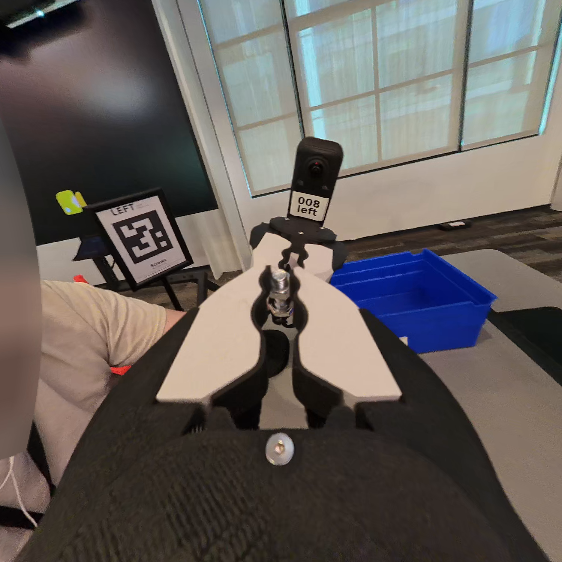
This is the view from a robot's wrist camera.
the bolt seen at (280, 277) depth (from camera): 0.14 m.
the blue bin seen at (432, 323) depth (from camera): 0.37 m.
the nut seen at (277, 309) depth (from camera): 0.16 m.
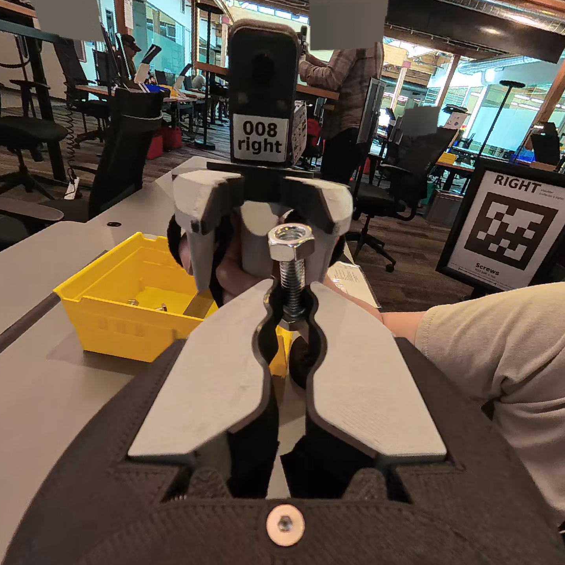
the spot at pixel (170, 139) depth (from camera): 5.07 m.
the silver bolt seen at (292, 287) depth (from camera): 0.12 m.
the hex nut seen at (290, 242) depth (from camera): 0.11 m.
